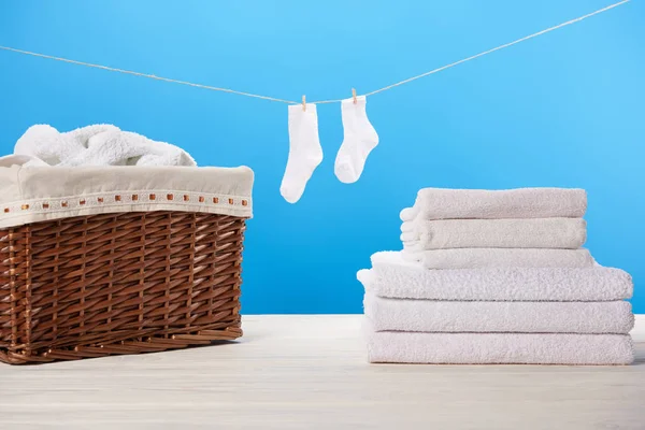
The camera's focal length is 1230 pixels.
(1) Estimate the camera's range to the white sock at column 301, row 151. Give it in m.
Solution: Approx. 1.80 metres
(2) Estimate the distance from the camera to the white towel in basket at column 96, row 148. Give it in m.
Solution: Approx. 1.65 metres
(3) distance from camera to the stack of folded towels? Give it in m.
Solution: Approx. 1.53 metres
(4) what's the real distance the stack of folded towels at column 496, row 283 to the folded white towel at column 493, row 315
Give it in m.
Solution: Approx. 0.04 metres
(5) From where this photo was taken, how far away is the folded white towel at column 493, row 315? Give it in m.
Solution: Approx. 1.52 metres
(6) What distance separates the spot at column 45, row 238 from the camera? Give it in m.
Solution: Approx. 1.55 metres
